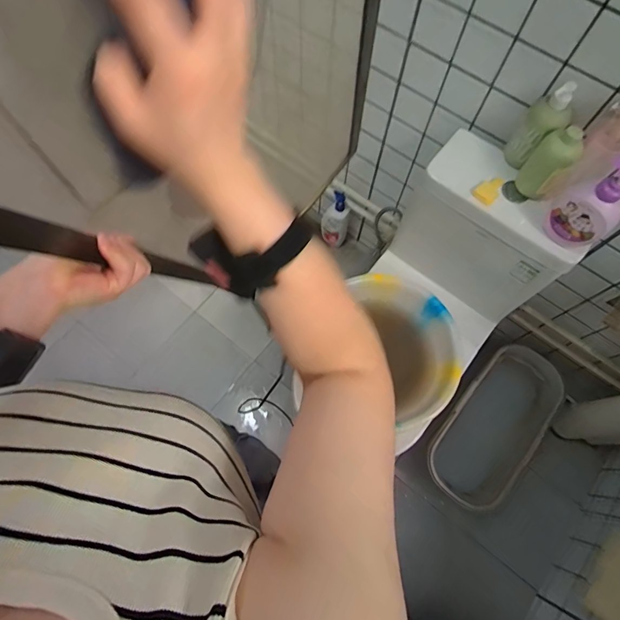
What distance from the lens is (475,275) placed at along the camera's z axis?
37.95 inches

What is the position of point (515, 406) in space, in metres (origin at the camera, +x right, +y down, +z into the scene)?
(0.686, 0.320, 1.350)

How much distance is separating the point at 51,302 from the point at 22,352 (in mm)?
54

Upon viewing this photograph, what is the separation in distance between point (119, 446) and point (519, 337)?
4.556ft

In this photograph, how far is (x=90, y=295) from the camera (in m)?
0.373

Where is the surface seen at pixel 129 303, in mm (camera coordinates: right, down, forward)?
(-654, -22, 1465)

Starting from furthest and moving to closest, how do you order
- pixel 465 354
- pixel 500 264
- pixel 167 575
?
pixel 465 354
pixel 500 264
pixel 167 575

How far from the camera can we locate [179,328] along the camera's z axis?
1475mm

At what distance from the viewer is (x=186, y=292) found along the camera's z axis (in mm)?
1477

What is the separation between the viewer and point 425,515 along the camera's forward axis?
150.4cm

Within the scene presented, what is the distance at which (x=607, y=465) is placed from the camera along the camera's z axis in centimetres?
133.2

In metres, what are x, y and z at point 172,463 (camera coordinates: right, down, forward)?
(-0.085, 0.095, 0.250)

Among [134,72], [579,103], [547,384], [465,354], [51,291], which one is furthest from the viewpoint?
[547,384]

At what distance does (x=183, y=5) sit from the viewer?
0.690ft

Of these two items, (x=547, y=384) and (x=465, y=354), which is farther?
(x=547, y=384)

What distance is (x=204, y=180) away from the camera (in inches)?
10.47

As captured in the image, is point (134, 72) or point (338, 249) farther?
point (338, 249)

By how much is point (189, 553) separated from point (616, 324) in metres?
1.152

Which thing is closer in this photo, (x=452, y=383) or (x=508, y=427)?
(x=452, y=383)

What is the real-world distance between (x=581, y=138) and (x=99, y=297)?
2.559 ft

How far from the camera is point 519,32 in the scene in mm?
705

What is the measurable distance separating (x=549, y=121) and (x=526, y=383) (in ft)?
2.950

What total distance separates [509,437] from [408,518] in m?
0.548
